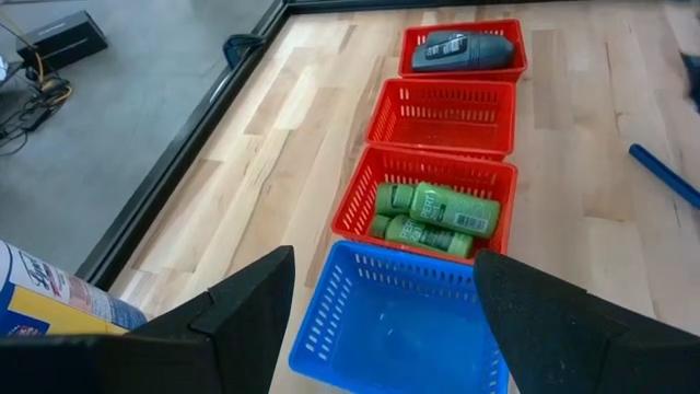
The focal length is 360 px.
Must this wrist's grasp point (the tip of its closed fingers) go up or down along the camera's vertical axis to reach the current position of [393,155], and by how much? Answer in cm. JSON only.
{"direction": "up", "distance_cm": 6.6}

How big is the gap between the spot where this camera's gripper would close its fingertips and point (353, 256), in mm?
220

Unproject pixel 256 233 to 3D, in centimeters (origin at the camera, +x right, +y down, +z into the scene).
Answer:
(-11.3, 3.9, 41.6)

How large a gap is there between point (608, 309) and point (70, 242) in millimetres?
2143

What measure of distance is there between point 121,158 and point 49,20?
226.1 centimetres

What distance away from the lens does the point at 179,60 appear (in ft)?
8.380

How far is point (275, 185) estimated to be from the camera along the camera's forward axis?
0.455 metres

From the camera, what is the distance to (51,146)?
217.1cm

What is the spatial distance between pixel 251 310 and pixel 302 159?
1.349ft

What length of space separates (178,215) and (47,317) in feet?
0.711

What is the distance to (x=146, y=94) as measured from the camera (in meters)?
2.353

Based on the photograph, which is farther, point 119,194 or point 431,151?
point 119,194

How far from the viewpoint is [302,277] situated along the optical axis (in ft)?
1.222

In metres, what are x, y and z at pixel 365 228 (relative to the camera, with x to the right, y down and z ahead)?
(0.013, 0.030, 0.376)

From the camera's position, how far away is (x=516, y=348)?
0.084 m

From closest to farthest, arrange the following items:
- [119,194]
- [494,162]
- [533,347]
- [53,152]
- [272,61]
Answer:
[533,347], [494,162], [272,61], [119,194], [53,152]

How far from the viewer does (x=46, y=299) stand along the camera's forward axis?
9.83 inches

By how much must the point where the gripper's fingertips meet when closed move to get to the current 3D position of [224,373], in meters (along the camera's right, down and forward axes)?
(-0.033, 0.012, -0.047)

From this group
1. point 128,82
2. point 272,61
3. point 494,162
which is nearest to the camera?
point 494,162

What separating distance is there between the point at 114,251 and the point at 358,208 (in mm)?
300

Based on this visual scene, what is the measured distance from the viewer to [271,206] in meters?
0.436

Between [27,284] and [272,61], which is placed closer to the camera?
[27,284]

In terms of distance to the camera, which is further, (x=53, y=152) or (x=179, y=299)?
(x=53, y=152)

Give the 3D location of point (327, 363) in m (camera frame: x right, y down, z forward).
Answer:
(-0.022, 0.141, 0.305)

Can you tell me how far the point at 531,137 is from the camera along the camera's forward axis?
0.427 m

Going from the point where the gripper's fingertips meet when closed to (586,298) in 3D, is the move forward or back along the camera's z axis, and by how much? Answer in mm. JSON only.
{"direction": "back", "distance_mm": 37}

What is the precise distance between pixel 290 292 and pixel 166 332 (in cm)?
4.5
